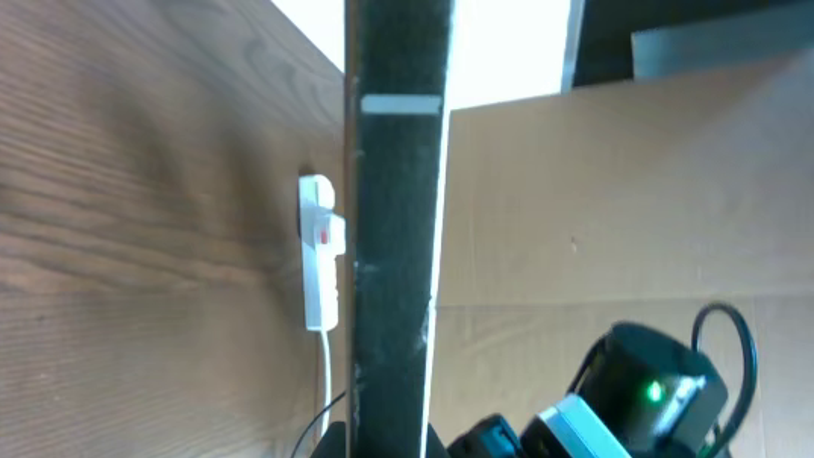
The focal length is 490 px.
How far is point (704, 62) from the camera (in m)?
0.871
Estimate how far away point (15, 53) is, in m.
0.298
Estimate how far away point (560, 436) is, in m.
0.217
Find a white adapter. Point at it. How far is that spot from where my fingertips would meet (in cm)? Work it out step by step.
Where the fingertips would meet: pixel (379, 448), depth ≈ 9.5 cm
White adapter: pixel (322, 225), depth ≈ 63.3 cm
Ahead = object depth − fingertip depth = 63.3 − 9.5 = 53.8 cm
Right of the fingertips ≈ -7.8 cm
Down from the fingertips ≈ -9.6 cm
Total distance = √(ahead² + right² + down²) = √(53.8² + (-7.8)² + (-9.6)²) = 55.2 cm
